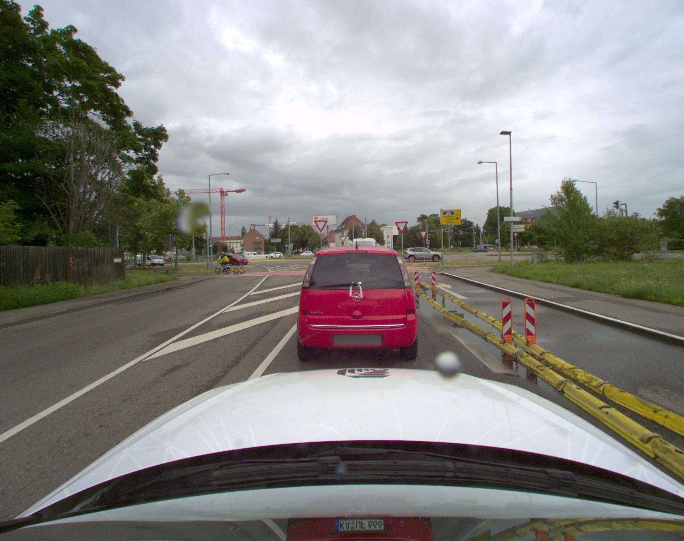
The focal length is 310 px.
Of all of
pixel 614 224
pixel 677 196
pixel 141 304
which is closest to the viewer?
pixel 141 304

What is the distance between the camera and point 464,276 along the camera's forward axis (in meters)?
16.4

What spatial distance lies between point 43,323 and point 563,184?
2829cm

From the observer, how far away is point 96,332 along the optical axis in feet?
23.3

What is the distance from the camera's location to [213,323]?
24.1 ft

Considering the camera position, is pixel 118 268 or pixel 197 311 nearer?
pixel 197 311

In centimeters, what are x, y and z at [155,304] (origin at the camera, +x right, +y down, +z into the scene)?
(-630, 110, 1118)

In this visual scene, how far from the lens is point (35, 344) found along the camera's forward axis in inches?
254

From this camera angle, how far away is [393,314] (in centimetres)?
406

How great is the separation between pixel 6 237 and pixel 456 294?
52.6 ft

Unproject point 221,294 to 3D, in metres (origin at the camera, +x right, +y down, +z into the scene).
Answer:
(-4.88, 0.90, 13.26)

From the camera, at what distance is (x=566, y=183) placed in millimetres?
21687

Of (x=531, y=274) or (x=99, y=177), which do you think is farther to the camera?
(x=99, y=177)

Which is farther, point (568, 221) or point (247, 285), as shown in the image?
point (568, 221)

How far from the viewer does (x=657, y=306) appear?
691 centimetres

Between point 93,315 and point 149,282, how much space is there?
869cm

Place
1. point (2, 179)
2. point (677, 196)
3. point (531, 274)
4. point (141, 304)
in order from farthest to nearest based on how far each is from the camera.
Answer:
point (677, 196), point (2, 179), point (531, 274), point (141, 304)

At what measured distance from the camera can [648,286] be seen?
7818mm

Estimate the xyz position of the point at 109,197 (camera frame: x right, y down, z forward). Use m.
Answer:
(-11.65, -3.67, 16.34)

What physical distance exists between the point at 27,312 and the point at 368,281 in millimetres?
11363

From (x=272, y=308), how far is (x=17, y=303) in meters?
8.56

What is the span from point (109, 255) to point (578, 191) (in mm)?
28796

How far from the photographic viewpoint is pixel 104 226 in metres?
17.4
